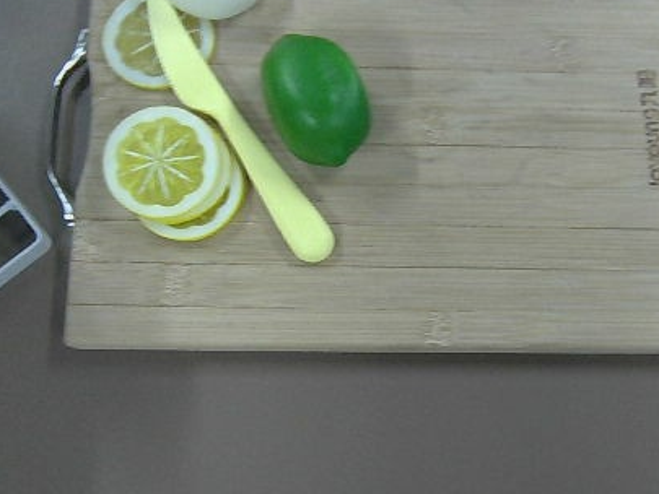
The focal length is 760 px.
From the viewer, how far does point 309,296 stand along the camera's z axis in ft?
1.270

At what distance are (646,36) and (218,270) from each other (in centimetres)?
27.1

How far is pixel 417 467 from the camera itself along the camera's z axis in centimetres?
37.6

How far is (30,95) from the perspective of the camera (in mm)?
434

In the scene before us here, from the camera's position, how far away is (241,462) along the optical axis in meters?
0.379

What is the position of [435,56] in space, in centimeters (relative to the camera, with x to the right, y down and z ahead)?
(5.9, -10.7, 42.1)

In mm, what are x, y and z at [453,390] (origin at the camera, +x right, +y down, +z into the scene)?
(64, 74, 386)

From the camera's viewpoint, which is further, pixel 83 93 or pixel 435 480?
pixel 83 93

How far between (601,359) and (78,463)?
0.887 ft

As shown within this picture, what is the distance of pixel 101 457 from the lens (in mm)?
382

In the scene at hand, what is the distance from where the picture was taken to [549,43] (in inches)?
16.57

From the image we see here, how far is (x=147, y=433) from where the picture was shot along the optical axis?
0.384 meters

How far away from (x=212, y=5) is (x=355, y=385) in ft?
0.705

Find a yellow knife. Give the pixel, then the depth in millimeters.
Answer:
(240, 138), 401 millimeters

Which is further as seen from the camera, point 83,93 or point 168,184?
point 83,93

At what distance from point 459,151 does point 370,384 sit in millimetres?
133

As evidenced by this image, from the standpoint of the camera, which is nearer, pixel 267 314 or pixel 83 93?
pixel 267 314

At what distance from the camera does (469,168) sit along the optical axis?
404 millimetres
